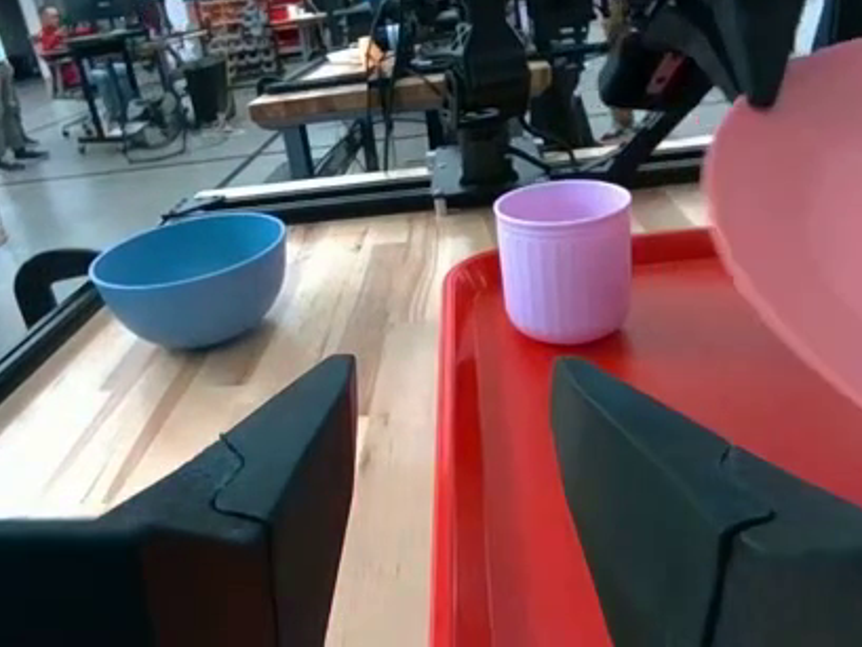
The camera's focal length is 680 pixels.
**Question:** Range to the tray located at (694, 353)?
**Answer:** About 42.4 cm.

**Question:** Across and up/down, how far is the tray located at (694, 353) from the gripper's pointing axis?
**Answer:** Move the gripper 17.2 cm right and 13.6 cm down.

